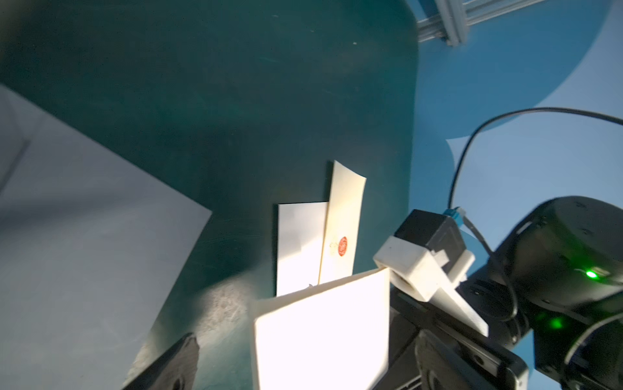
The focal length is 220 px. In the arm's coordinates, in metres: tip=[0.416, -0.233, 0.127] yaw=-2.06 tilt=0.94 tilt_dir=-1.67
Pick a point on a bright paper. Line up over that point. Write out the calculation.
Bright paper: at (320, 337)
Going straight down, the gripper lands at: (286, 321)
Offset right in the image: about 0.019 m
Offset up in the image: about -0.016 m
Image right, in the arm's axes = (cos(yaw), sin(yaw)) = (cos(-2.06), sin(-2.06)) = (-0.470, -0.883)
Image up, in the arm's axes = (-sin(yaw), cos(yaw)) = (0.883, -0.470)
Move = offset right * image right + offset up * image up = 0.019 * (-0.470, -0.883) + (-0.016) * (0.883, -0.470) = (-0.023, -0.009) m
Target = tip + move = (0.416, -0.233) + (-0.023, -0.009) = (0.393, -0.242) m
Length of the move = sqrt((-0.023)^2 + (-0.009)^2) = 0.025 m
Already lined up (within 0.02 m)? 0.025 >= 0.02, so no
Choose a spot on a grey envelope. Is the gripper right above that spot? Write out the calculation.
Grey envelope: at (84, 253)
Going straight down, the gripper lands at: (286, 321)
Offset right in the image: about -0.055 m
Offset up in the image: about 0.024 m
Image right, in the arm's axes = (cos(yaw), sin(yaw)) = (cos(-2.06), sin(-2.06)) = (-0.470, -0.883)
Image up, in the arm's axes = (-sin(yaw), cos(yaw)) = (0.883, -0.470)
Move = offset right * image right + offset up * image up = -0.055 * (-0.470, -0.883) + 0.024 * (0.883, -0.470) = (0.047, 0.037) m
Target = tip + move = (0.416, -0.233) + (0.047, 0.037) = (0.463, -0.196) m
Length of the move = sqrt(0.047^2 + 0.037^2) = 0.060 m
Lined up (within 0.02 m)? 0.060 >= 0.02, so no
